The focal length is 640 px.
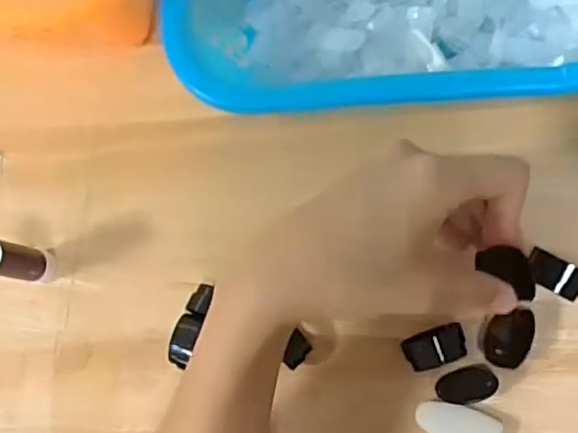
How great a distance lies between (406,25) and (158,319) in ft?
0.732

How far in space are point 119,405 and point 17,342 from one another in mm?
79

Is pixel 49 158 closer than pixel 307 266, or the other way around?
pixel 307 266

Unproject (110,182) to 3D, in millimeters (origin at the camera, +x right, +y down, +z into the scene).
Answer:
(-113, -20, 417)

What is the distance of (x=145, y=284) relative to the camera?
0.397m

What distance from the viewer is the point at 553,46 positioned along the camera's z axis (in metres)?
0.368

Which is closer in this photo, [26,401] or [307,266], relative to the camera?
[307,266]

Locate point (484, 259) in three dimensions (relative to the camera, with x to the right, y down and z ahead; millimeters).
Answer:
(93, 21, 306)

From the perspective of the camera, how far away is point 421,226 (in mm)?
266

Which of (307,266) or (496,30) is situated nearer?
(307,266)

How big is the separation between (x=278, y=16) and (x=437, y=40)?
9.5cm

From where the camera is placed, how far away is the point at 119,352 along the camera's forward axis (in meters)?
0.392

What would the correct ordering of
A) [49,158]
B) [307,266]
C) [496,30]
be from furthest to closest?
[49,158]
[496,30]
[307,266]

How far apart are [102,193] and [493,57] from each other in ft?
0.820

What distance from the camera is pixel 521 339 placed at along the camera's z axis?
33.7 cm

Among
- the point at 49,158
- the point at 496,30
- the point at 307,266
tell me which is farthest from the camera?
the point at 49,158

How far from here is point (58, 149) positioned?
0.425 meters

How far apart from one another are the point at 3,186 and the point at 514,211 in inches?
12.55

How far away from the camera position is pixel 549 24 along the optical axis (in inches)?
14.68

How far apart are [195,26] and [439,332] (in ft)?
0.689

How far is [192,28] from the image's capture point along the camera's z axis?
1.140ft

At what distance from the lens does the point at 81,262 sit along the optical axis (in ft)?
1.347

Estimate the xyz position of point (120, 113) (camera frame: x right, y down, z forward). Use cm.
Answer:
(-10.4, -6.1, 41.0)
